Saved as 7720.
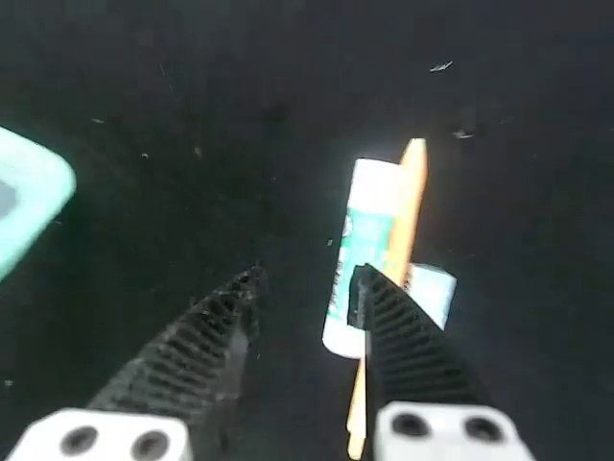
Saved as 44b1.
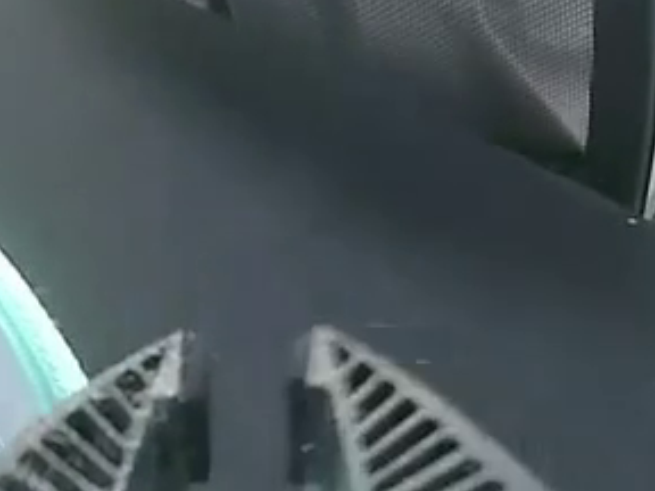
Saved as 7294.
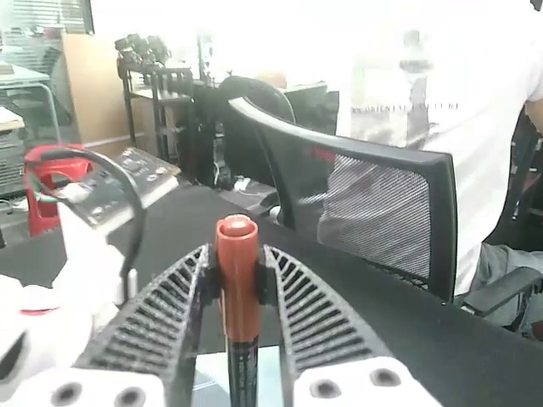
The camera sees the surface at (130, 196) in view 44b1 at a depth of 0.49 m.
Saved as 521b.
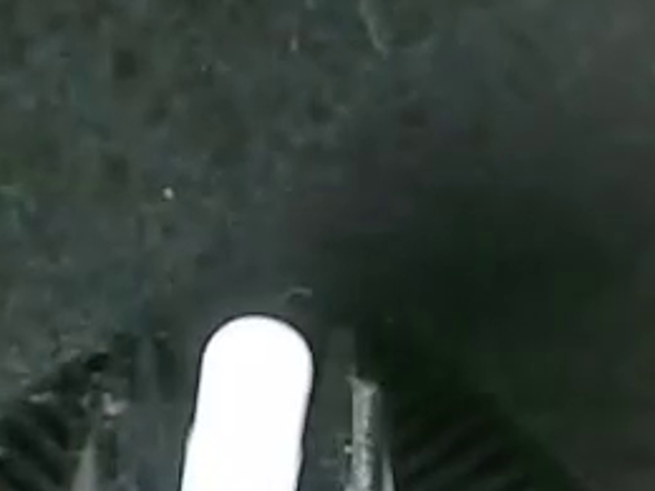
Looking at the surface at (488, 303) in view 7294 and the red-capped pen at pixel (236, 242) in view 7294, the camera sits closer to the red-capped pen at pixel (236, 242) in view 7294.
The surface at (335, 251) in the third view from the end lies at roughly 0.48 m from the camera.
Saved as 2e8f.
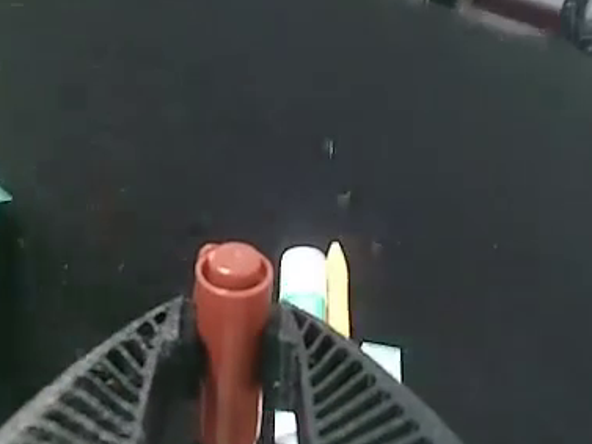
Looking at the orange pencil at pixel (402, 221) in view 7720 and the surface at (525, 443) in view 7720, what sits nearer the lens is the orange pencil at pixel (402, 221) in view 7720.
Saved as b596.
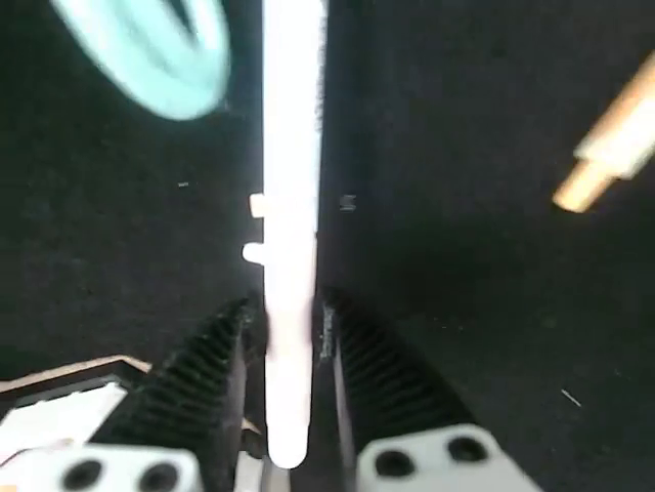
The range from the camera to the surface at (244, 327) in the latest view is 0.11 m.
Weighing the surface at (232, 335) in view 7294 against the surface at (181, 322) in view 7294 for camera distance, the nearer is the surface at (181, 322) in view 7294.
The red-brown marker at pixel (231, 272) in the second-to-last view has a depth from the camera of 0.12 m.
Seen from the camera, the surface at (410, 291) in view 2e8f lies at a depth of 0.32 m.
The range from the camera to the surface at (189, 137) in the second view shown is 0.53 m.
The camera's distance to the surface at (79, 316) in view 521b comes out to 0.12 m.
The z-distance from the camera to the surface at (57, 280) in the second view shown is 0.45 m.
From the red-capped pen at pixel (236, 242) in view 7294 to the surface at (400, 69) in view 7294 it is 0.58 m.
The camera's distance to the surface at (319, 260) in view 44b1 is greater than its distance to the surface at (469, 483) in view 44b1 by 0.37 m.
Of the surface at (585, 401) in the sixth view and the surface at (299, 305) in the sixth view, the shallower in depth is the surface at (299, 305) in the sixth view.
